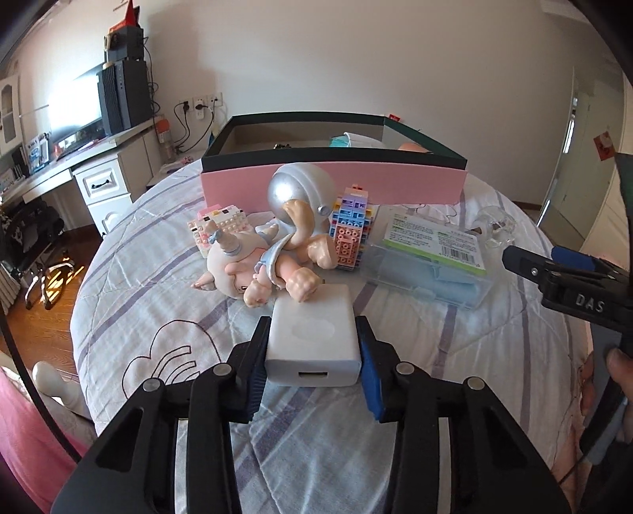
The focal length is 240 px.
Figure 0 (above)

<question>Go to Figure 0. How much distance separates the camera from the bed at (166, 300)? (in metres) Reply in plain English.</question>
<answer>The bed at (166, 300) is at a depth of 0.136 m.</answer>
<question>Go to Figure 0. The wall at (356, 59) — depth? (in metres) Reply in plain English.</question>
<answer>Measured from the camera, the wall at (356, 59) is 1.020 m away.</answer>
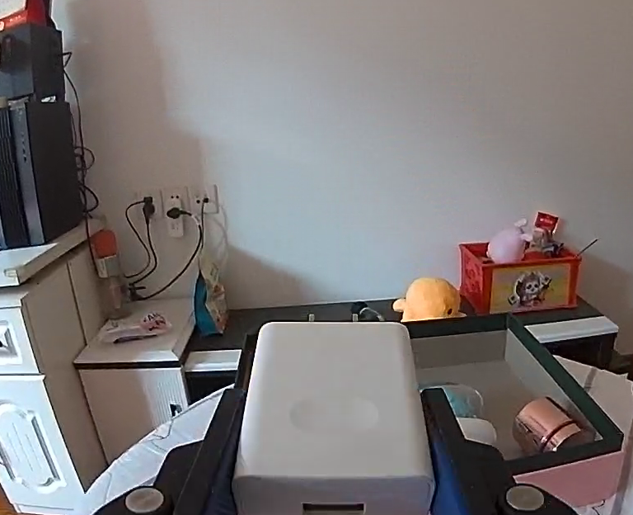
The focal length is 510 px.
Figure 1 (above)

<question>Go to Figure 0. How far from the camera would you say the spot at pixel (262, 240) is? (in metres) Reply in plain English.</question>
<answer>The spot at pixel (262, 240) has a depth from the camera of 0.130 m.</answer>
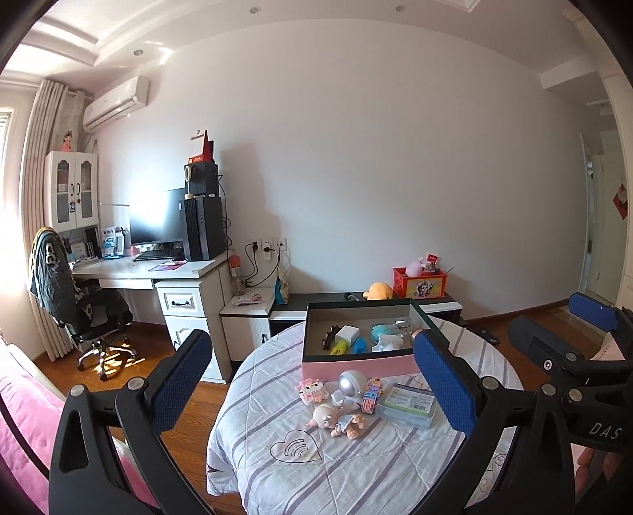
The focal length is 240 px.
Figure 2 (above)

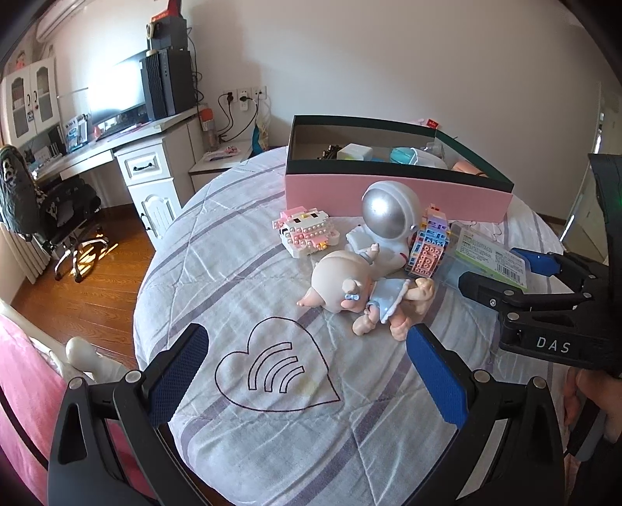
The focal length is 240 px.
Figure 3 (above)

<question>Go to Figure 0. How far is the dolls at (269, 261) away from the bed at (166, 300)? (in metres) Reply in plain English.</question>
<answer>The distance separating the dolls at (269, 261) and the bed at (166, 300) is roughly 0.081 m.</answer>
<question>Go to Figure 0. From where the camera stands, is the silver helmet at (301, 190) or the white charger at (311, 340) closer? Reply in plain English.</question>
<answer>In the depth comparison of the silver helmet at (301, 190) and the white charger at (311, 340), the closer one is the white charger.</answer>
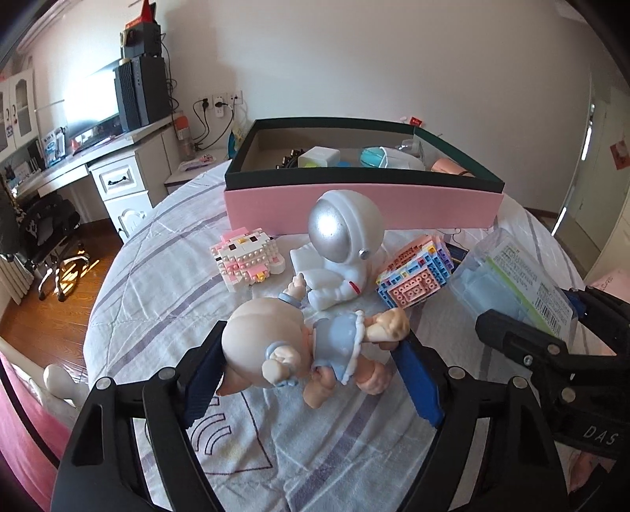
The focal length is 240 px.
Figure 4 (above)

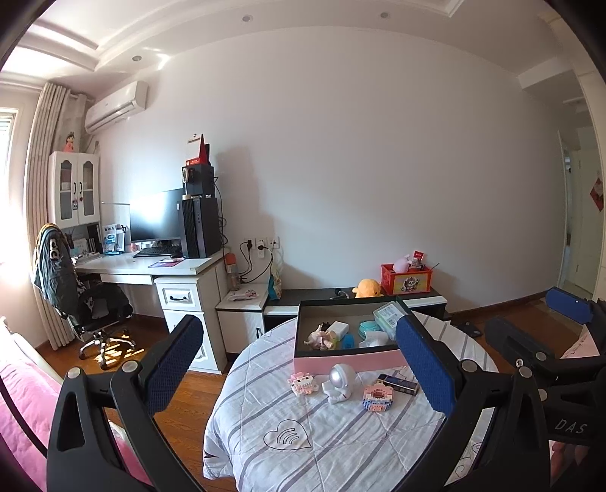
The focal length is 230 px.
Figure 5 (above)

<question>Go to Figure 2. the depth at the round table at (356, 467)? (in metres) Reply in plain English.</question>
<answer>Seen from the camera, the round table at (356, 467) lies at a depth of 0.218 m.</answer>
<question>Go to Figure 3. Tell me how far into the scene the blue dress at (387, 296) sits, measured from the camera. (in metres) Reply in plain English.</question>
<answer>From the lens, the blue dress at (387, 296) is about 0.133 m away.</answer>
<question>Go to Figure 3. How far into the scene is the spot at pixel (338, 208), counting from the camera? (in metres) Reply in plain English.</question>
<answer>From the lens, the spot at pixel (338, 208) is about 0.229 m away.</answer>
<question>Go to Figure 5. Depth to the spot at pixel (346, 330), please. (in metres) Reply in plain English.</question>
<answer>The photo places the spot at pixel (346, 330) at a depth of 0.523 m.</answer>
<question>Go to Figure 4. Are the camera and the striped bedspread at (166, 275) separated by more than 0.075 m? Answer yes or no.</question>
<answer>yes</answer>
